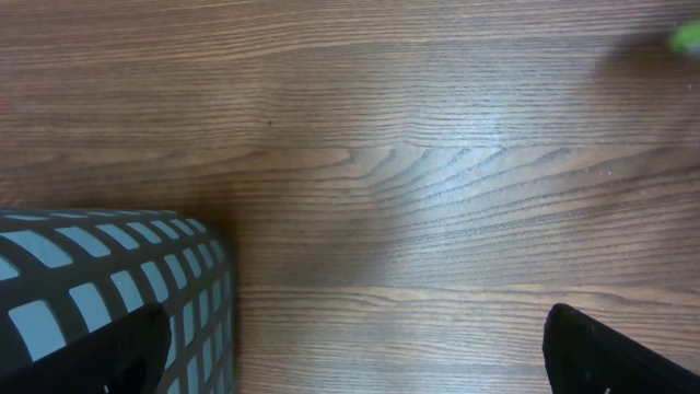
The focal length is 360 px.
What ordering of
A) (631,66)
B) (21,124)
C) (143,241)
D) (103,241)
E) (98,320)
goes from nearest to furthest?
(98,320) → (103,241) → (143,241) → (631,66) → (21,124)

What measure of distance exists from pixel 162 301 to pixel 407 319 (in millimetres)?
211

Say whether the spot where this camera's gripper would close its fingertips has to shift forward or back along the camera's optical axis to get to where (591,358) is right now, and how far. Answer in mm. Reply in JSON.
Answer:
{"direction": "back", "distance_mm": 21}

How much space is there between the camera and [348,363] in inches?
12.93

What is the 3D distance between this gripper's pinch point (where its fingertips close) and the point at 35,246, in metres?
0.128

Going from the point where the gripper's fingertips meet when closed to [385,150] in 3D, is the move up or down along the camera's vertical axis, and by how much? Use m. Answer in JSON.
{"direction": "up", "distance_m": 0.075}

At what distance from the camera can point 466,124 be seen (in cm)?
30.3

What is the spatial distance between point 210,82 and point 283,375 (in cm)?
27.9

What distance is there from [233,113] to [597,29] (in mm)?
315

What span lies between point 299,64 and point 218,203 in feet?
0.474

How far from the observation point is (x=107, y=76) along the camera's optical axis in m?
0.324

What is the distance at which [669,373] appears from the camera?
2.37 inches

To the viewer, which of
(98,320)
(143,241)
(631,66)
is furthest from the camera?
(631,66)

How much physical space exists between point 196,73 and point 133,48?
6.3cm

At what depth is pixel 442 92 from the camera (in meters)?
0.302

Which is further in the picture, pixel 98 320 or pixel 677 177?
pixel 677 177

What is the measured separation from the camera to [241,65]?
1.028 ft

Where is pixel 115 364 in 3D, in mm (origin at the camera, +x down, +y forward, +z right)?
(34, 72, -48)

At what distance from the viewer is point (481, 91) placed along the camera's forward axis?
0.983ft

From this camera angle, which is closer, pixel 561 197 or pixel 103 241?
pixel 103 241

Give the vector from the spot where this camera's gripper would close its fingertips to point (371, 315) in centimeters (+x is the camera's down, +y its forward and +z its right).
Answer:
(7.3, 22.8, 1.9)

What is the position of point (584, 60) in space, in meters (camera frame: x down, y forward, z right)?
(-0.114, 0.291, 0.193)

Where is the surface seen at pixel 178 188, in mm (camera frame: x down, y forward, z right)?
(-9, 327, -160)

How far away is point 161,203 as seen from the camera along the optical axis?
330 mm

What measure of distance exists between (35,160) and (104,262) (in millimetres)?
271

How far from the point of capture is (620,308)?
1.003 ft

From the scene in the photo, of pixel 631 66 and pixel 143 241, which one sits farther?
pixel 631 66
